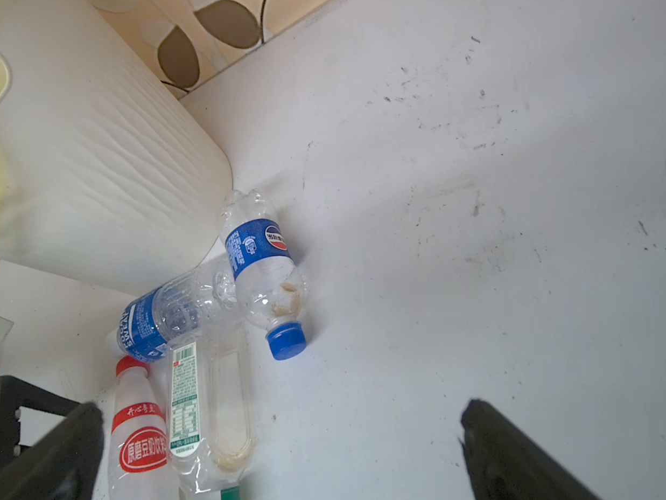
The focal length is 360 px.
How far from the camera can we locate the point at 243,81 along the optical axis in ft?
1.695

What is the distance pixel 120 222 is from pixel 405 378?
10.74 inches

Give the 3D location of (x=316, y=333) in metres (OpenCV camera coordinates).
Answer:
(-0.017, 0.068, 0.330)

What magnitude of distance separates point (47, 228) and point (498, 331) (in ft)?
1.160

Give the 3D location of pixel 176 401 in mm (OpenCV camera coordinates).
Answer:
(-131, 116, 292)

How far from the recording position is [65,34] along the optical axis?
23.6cm

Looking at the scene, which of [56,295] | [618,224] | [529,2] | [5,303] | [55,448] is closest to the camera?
[55,448]

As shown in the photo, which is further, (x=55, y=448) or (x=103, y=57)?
(x=103, y=57)

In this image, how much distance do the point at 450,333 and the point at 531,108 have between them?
19.2cm

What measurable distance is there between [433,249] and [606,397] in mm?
132

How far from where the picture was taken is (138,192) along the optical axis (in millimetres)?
310

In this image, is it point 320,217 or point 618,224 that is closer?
point 618,224

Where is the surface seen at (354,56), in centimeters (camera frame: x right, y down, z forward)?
(2.4, -22.4, 44.0)

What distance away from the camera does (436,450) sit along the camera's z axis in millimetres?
269

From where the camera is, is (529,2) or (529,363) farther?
(529,2)

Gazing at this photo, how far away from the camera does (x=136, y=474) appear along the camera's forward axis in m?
0.292

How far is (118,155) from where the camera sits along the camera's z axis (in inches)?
11.18

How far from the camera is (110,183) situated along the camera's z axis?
0.938 ft

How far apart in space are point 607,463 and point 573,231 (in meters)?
0.134

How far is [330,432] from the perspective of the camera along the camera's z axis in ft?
0.973

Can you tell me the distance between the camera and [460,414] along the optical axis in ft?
0.891

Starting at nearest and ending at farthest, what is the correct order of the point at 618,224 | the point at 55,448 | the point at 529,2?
the point at 55,448, the point at 618,224, the point at 529,2

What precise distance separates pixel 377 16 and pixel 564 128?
0.849 ft
